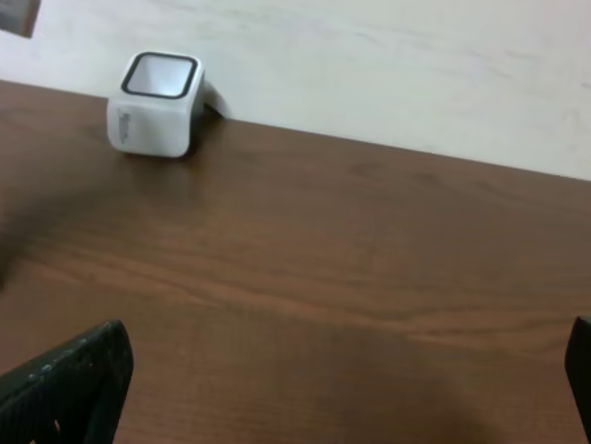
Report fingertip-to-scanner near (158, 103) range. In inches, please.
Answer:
roughly 17.3 in
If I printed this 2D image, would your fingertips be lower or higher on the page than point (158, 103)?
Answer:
lower
